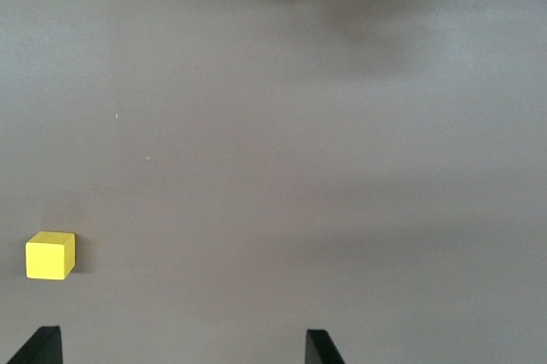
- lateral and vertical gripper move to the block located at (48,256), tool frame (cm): 19.8 left, 6.8 down
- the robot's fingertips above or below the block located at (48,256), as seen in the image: below
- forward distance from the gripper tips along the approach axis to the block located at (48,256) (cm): 36.1
